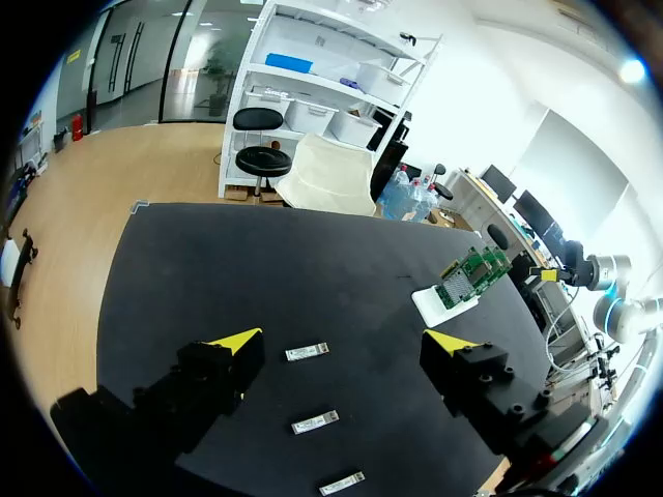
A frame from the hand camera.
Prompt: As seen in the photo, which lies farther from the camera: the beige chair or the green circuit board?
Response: the beige chair

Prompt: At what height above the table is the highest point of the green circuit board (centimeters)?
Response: ~15.2 centimetres

